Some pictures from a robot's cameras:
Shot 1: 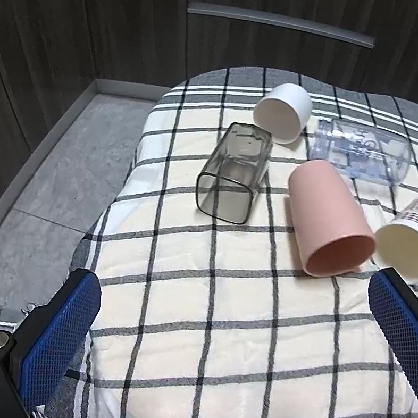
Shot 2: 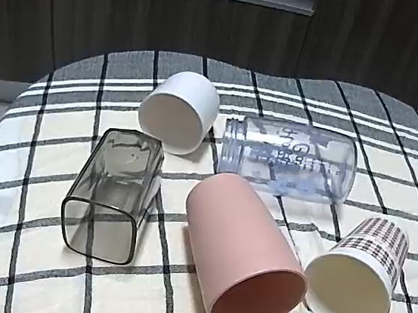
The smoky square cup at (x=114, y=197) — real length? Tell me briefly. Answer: I'd put the smoky square cup at (x=114, y=197) at 0.110 m.
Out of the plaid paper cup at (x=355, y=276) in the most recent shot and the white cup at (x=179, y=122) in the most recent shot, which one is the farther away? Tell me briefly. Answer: It's the white cup.
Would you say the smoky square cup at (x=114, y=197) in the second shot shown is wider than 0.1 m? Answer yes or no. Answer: no
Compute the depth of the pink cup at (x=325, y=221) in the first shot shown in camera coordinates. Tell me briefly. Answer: Roughly 0.285 m.
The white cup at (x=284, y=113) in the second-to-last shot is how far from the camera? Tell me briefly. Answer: Estimated at 0.405 m.
